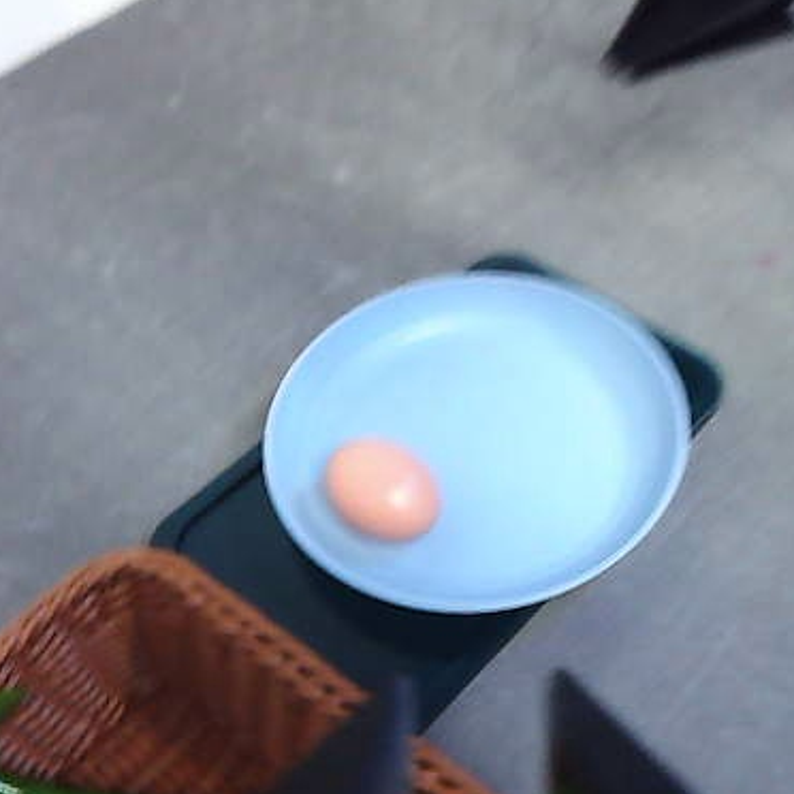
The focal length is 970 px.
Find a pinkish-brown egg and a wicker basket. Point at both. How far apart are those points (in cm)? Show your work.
Pinkish-brown egg: pixel (385, 491), depth ≈ 43.7 cm
Wicker basket: pixel (171, 694), depth ≈ 41.2 cm
Gap in the image plane ≈ 12.2 cm
Depth gap = 43.7 − 41.2 = 2.5 cm
Total distance = √(gap in the image plane² + depth gap²) = √(12.2² + 2.5²) = 12.5 cm
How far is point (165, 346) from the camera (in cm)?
54.9
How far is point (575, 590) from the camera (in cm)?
44.7
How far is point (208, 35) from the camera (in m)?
0.734
